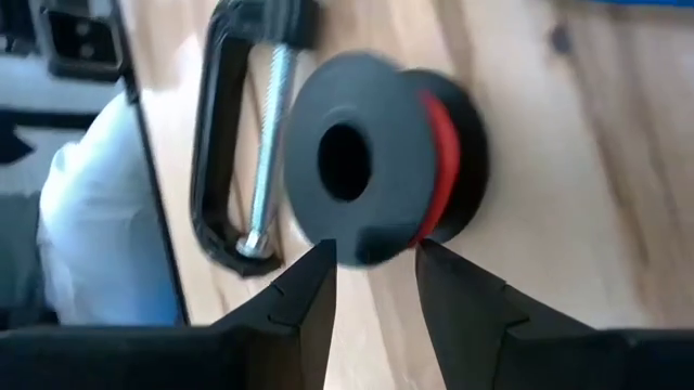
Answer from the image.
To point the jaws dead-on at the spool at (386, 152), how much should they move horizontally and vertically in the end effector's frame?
0.1 in to the right and 1.2 in up, then it's aligned.
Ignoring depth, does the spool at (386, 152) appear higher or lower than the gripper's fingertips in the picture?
In the picture, the spool at (386, 152) appears higher than the gripper's fingertips.
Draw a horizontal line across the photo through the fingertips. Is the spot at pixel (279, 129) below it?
No.
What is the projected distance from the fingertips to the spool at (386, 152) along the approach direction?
0.2 in from the fingertips.
